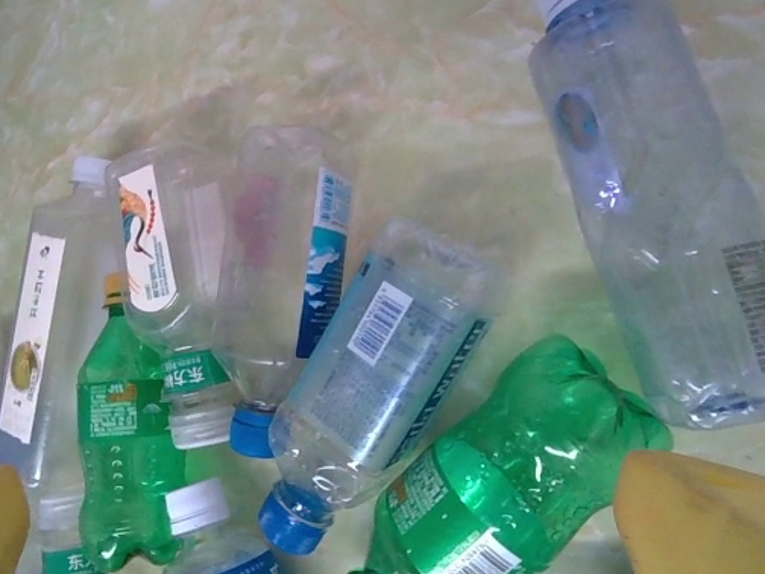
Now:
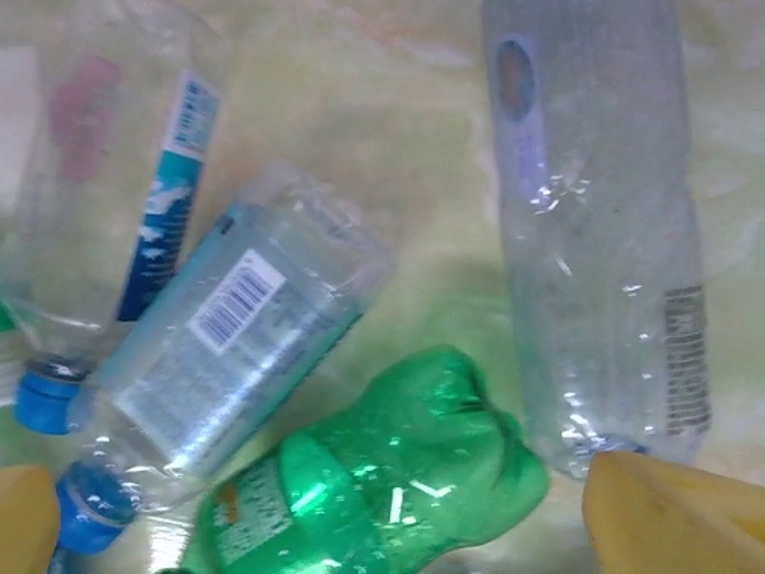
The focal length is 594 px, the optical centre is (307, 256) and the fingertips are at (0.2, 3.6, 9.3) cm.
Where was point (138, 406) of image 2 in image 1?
[318, 415]
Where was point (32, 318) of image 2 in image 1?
[237, 366]
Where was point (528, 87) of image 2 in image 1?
[591, 125]
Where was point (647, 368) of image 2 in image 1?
[725, 316]
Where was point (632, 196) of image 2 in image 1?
[672, 181]
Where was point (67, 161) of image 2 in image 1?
[249, 249]
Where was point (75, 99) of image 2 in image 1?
[249, 205]
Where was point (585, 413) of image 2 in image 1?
[681, 366]
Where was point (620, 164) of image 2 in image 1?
[657, 160]
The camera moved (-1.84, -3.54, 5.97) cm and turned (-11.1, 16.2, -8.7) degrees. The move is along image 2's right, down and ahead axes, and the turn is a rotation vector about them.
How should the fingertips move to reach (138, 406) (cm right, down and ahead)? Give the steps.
In image 1: (318, 415)
Lens distortion: small
With the camera's turn undone = (318, 415) rotated by (11.1, -16.2, 8.7) degrees = (133, 287)
Parallax in y = 287 - 406 = -119 px
Pixels from centre = 287 - 256 = 31 px
Depth = (focal length * move down - pixels from centre * move ahead) / parallax = (594 * (-3.54) - 31 * 5.97) / (-119) = (-2102.76 - 185.07) / (-119) = -2287.83 / (-119) = 19.2 cm
Right of the camera = (x - centre x) * depth / focal length = (138 - 307) * 19.2 / 594 = -5.5 cm
Down from the camera = (y - centre y) * depth / focal length = (406 - 256) * 19.2 / 594 = 4.8 cm
Offset = (right, down, depth) - fingertips = (-5.5, 4.8, 19.2) - (0.2, 3.6, 9.3) = (-5.7, 1.2, 9.9) cm
Would the fingertips close on that exact spot? no
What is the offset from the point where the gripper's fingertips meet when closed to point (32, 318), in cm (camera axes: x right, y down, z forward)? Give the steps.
In image 1: (237, 366)
Lens distortion: small
With the camera's turn undone = (237, 366) rotated by (11.1, -16.2, 8.7) degrees = (50, 227)
Parallax in y = 227 - 318 = -91 px
Pixels from centre = 227 - 256 = -29 px
Depth = (focal length * move down - pixels from centre * move ahead) / parallax = (594 * (-3.54) - (-29) * 5.97) / (-91) = (-2102.76 - (-173.13)) / (-91) = -1929.63 / (-91) = 21.2 cm
Right of the camera = (x - centre x) * depth / focal length = (32 - 307) * 21.2 / 594 = -9.8 cm
Down from the camera = (y - centre y) * depth / focal length = (318 - 256) * 21.2 / 594 = 2.2 cm
Offset = (right, down, depth) - fingertips = (-9.8, 2.2, 21.2) - (0.2, 3.6, 9.3) = (-10.0, -1.4, 11.9) cm
Would the fingertips close on that exact spot? no
